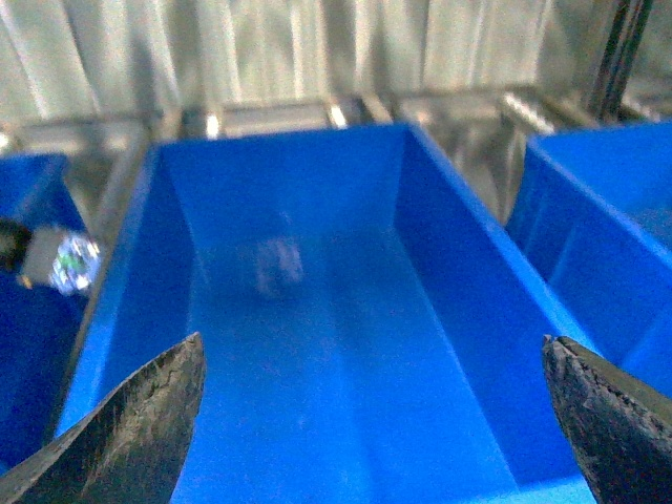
Question: The spot at (286, 297) and the spot at (575, 450): distance?
Options: 50.5 centimetres | 32.0 centimetres
Answer: 50.5 centimetres

Question: The spot at (276, 271) and the spot at (38, 469): distance?
Options: 56.2 centimetres | 119.0 centimetres | 81.7 centimetres | 173.2 centimetres
Answer: 56.2 centimetres

Question: The spot at (590, 101) and the spot at (139, 420): distance?
Options: 56.8 centimetres | 124.8 centimetres | 25.9 centimetres
Answer: 124.8 centimetres

Question: How big is the depth gap between the spot at (222, 243) and the spot at (286, 297)?
Options: 13.8 centimetres | 9.5 centimetres | 20.0 centimetres | 6.5 centimetres
Answer: 9.5 centimetres

